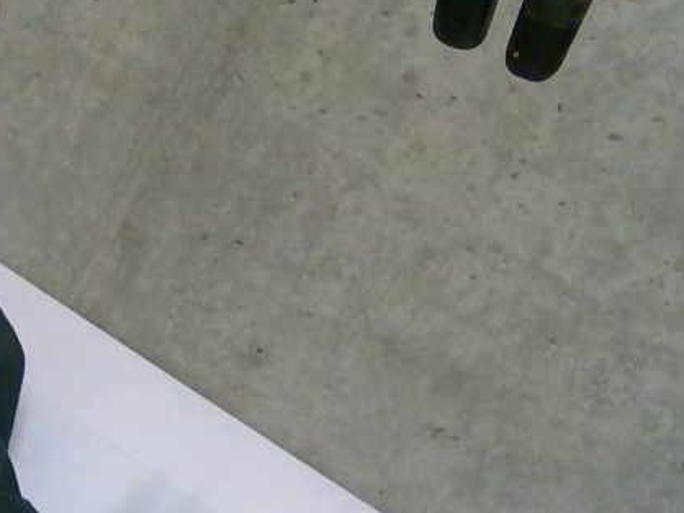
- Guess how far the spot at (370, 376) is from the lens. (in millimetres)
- Maybe 686 mm.
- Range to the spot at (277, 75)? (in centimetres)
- Its depth is about 65.7 cm.
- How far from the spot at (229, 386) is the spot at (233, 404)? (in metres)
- I get 0.020 m.
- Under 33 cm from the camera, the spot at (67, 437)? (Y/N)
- N.
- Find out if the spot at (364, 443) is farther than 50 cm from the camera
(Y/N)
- Y.
